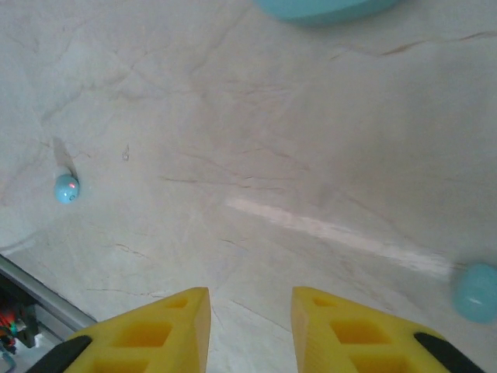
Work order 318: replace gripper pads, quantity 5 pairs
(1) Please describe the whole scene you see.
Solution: I'm looking down at a pale, marble-like surface with my two gripper fingers at the bottom of the view. A small blue ball-like object sits on the left, another rounded teal object is at the lower right edge, and part of a larger teal object shows at the top. A grey edge crosses the lower left corner, with some dark and colourful clutter beyond it.
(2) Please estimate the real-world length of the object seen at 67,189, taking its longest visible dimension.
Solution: 2.8 cm.
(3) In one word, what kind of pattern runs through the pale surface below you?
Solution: Veined
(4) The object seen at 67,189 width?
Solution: 1.7 cm.
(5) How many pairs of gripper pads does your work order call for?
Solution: 5 pairs
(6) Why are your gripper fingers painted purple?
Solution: They aren't purple; the gripper fingers in view are yellow with black tips.
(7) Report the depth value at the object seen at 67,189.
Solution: 22.2 cm.
